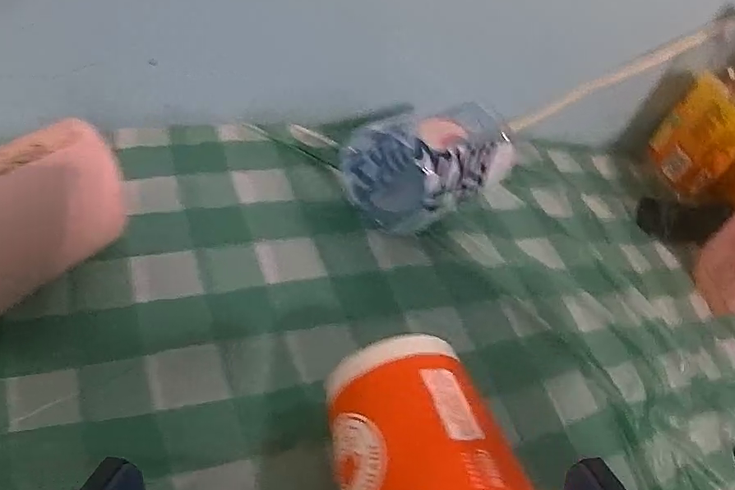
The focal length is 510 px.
> which one is more distant the green checked tablecloth at x=191, y=335 or the orange paper cup at x=437, y=483
the green checked tablecloth
> Would a ruler show the blue-and-white cup at x=421, y=171 as wider than 90 mm?
no
> how far apart the orange paper cup at x=437, y=483 and the blue-and-white cup at x=421, y=171
170 mm
> Is it the pink cup at x=26, y=220 or the blue-and-white cup at x=421, y=171 that's farther from the camera?
the blue-and-white cup
> Q: distance between the green checked tablecloth at x=191, y=335 and the pink cup at x=26, y=220?
97 mm
